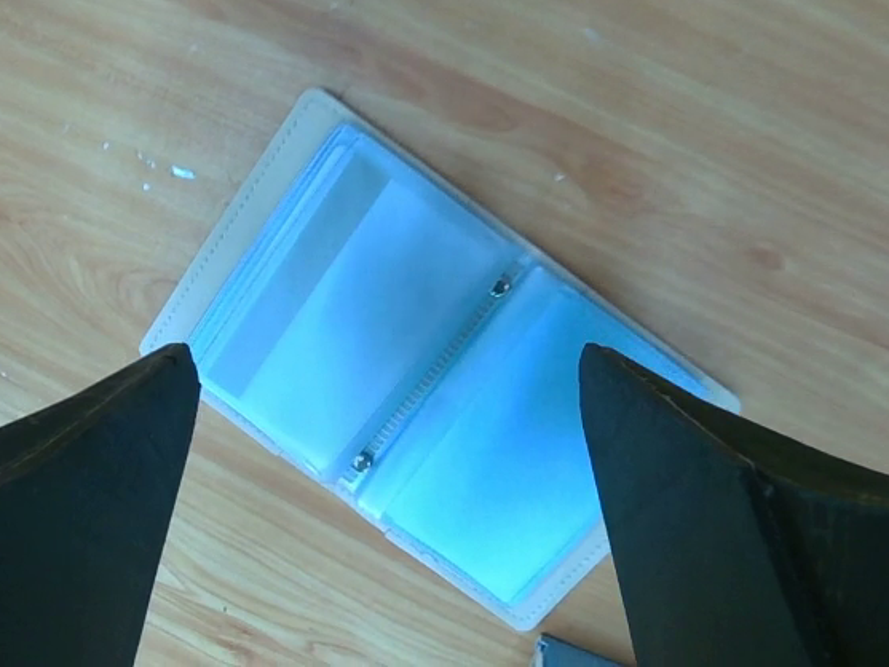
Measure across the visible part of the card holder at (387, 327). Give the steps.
Physical size ≈ 10.1 cm
Opposite edges: (339, 495), (527, 241)
Size in pixels = √((527 - 339)² + (495 - 241)²) = 316 px
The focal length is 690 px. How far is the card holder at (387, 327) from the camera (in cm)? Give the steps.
Depth = focal length · physical size / size in pixels = 690 · 10.1 / 316 = 22.1 cm
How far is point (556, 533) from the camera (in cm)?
21.3
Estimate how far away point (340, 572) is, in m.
0.24
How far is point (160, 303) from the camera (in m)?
0.23
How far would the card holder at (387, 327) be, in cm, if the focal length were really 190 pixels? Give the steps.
Depth = focal length · physical size / size in pixels = 190 · 10.1 / 316 = 6.1 cm
